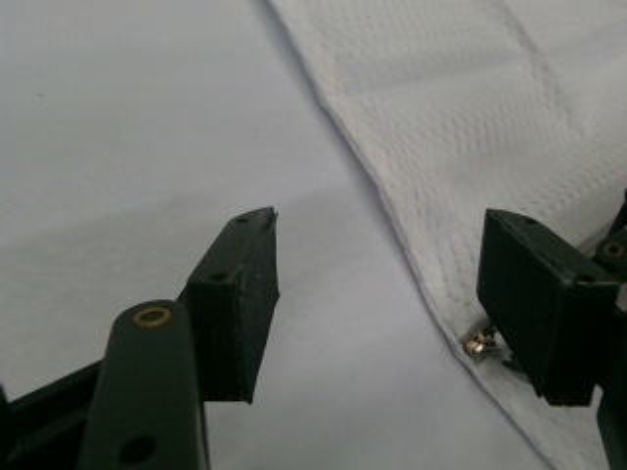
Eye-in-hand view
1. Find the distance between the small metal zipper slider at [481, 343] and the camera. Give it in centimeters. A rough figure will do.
15 cm
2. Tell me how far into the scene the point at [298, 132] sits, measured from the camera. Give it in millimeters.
167 mm
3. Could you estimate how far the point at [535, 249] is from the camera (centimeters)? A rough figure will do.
8 cm
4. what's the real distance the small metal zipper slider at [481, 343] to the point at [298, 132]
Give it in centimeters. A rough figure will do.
11 cm
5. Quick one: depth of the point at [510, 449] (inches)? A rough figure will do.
6 in
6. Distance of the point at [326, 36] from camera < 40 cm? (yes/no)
yes
